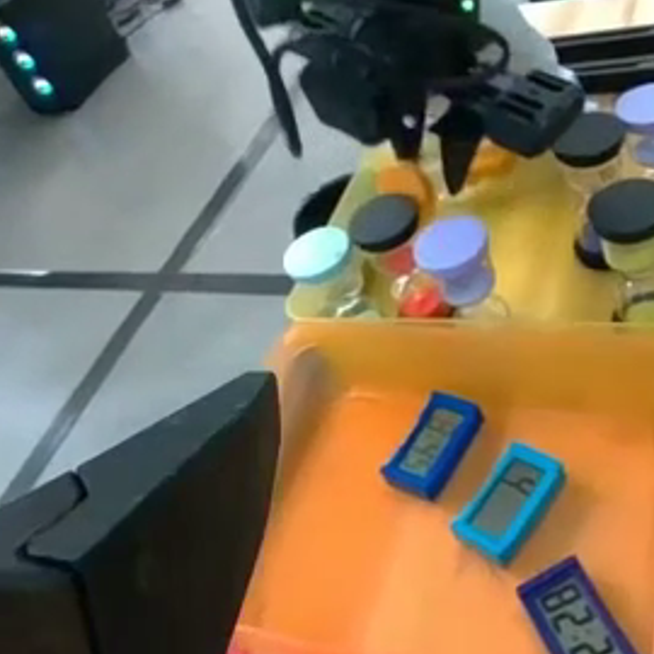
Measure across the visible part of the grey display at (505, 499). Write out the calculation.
Real size ≈ 4.3 cm
Edge pixels: (484, 532), (528, 465)
Size in pixels = √((528 − 484)² + (532 − 465)²) = 80 px
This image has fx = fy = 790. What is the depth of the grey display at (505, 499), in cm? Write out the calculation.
Distance = focal length × real size / size in pixels = 790 × 4.3 / 80 = 42.5 cm
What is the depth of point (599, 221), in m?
0.426
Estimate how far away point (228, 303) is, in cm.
205.6
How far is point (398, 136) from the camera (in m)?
0.421
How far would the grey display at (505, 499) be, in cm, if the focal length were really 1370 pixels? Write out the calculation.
Distance = focal length × real size / size in pixels = 1370 × 4.3 / 80 = 73.6 cm
